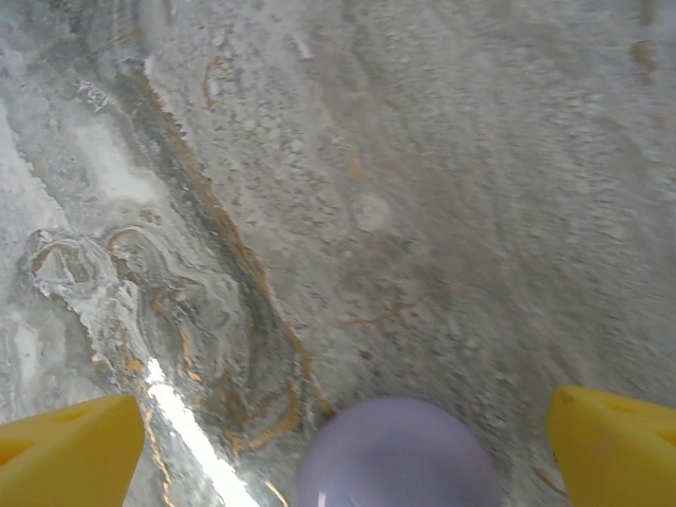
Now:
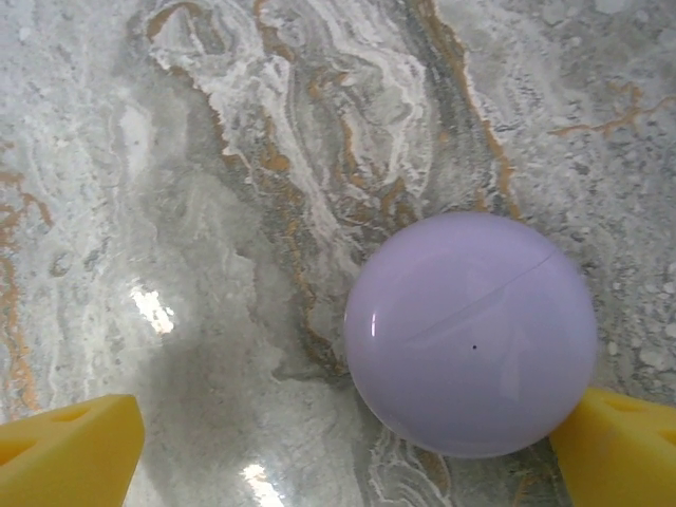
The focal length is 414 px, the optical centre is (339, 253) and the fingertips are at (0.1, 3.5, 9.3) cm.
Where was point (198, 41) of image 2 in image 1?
[69, 273]
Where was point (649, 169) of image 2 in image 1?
[418, 352]
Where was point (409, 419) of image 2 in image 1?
out of view
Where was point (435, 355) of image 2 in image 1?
out of view
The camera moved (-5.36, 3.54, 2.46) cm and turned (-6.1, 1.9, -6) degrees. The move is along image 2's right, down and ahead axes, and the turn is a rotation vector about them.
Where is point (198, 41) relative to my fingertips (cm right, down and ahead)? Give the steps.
Same point in image 1: (69, 273)
Lens distortion: small
Corrected for the turn = (69, 273) rotated by (6.1, -1.9, 6) degrees = (50, 199)
Parallax in y = 199 − 41 = 158 px
Pixels from centre = 199 − 253 = -54 px
Depth = (focal length × move down − pixels from centre × move ahead) / parallax = (414 × 3.54 − (-54) × 2.46) / 158 = (1465.56 − (-132.84)) / 158 = 1598.4 / 158 = 10.1 cm
Right of the camera = (x − centre x) × depth / focal length = (198 − 339) × 10.1 / 414 = -3.4 cm
Down from the camera = (y − centre y) × depth / focal length = (41 − 253) × 10.1 / 414 = -5.2 cm
From the fingertips = (right, down, depth) − fingertips = (-3.4, -5.2, 10.1) − (0.1, 3.5, 9.3) = (-3.5, -8.7, 0.8) cm
Would closing now pinch that exact spot? no
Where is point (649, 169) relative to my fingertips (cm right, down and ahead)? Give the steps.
Same point in image 1: (418, 352)
Lens distortion: small
Corrected for the turn = (418, 352) rotated by (6.1, -1.9, 6) degrees = (394, 313)
Parallax in x = 394 − 649 = -255 px
Pixels from centre = 394 − 339 = 55 px
Depth = (focal length × move right − pixels from centre × move ahead) / parallax = (414 × (-5.36) − 55 × 2.46) / (-255) = (-2219.04 − 135.3) / (-255) = -2354.34 / (-255) = 9.2 cm
Right of the camera = (x − centre x) × depth / focal length = (649 − 339) × 9.2 / 414 = 6.9 cm
Down from the camera = (y − centre y) × depth / focal length = (169 − 253) × 9.2 / 414 = -1.9 cm
From the fingertips = (right, down, depth) − fingertips = (6.9, -1.9, 9.2) − (0.1, 3.5, 9.3) = (6.8, -5.4, -0.1) cm
Would closing now pinch that exact spot? no
